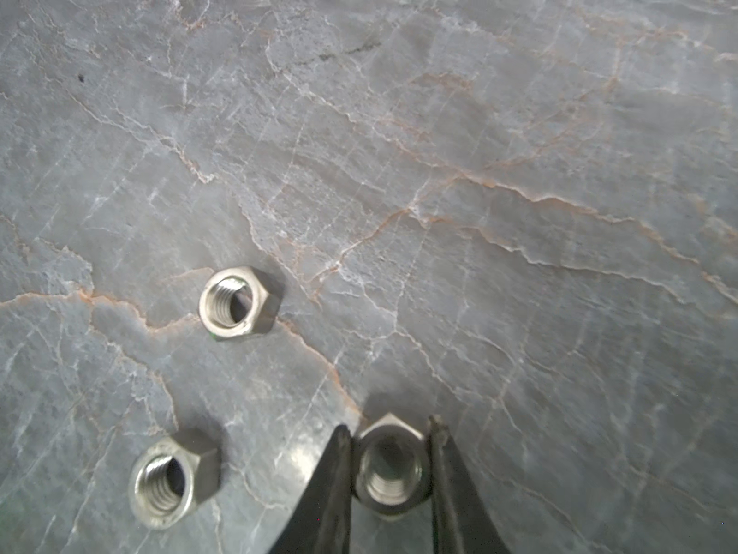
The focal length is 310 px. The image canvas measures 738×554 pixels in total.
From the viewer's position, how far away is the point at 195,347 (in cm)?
12.6

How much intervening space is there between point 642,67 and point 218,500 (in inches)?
8.53

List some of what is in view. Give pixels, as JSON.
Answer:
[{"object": "clamped silver nut", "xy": [391, 472]}]

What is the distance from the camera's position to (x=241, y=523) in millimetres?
111

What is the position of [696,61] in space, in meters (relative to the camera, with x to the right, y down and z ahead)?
(0.126, -0.078, 0.108)

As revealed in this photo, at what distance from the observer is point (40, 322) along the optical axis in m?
0.141

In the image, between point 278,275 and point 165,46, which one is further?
point 165,46

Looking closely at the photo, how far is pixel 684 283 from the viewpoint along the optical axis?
0.318ft

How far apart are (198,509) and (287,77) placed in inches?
6.40

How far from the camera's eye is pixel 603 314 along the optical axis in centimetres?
10.0

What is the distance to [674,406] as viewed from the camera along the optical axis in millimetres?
92

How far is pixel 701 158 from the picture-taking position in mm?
102

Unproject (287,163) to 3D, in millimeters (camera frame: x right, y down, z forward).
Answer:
(-34, -45, 133)

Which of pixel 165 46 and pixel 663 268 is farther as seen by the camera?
pixel 165 46

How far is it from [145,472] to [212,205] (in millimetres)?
92

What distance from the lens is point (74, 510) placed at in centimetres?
12.4

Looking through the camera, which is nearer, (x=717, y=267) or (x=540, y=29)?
(x=717, y=267)

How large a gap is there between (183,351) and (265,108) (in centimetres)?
10.1
